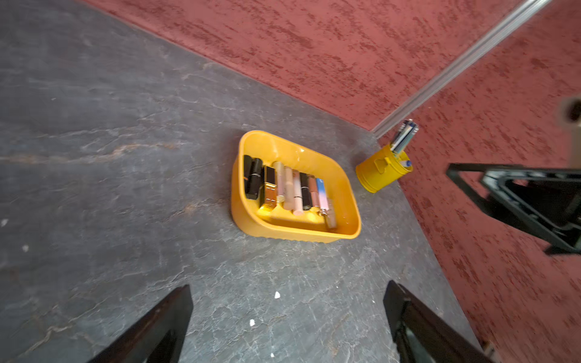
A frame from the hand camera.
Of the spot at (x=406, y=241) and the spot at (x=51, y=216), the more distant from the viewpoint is the spot at (x=406, y=241).
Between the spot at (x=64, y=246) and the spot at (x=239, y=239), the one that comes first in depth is the spot at (x=64, y=246).
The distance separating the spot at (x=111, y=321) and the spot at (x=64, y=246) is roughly 8.2 centimetres.
